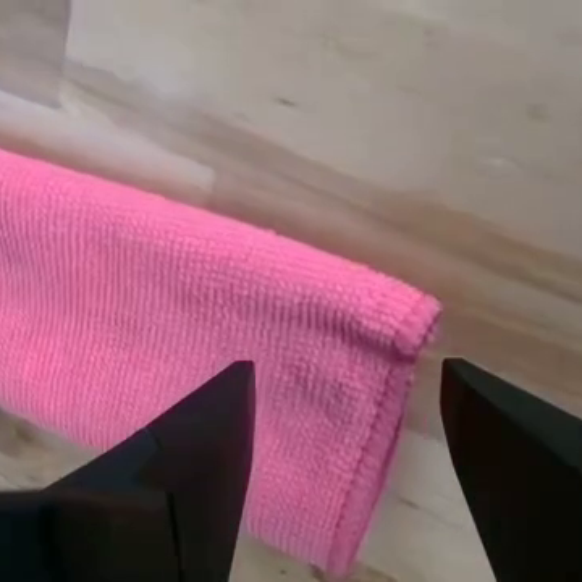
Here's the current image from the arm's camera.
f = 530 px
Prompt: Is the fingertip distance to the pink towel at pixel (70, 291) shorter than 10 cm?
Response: Yes

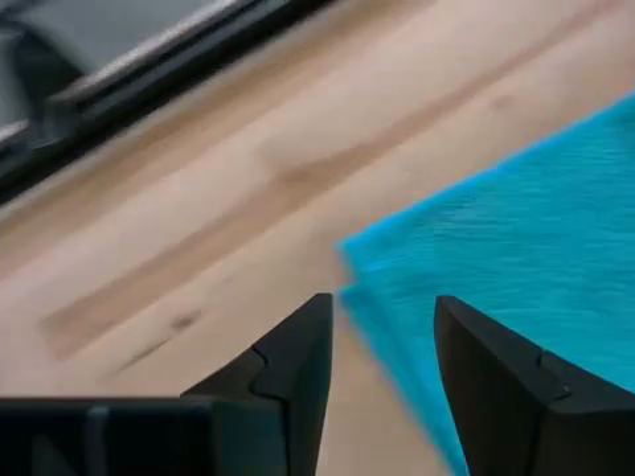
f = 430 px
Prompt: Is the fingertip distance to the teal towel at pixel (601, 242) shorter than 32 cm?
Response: Yes

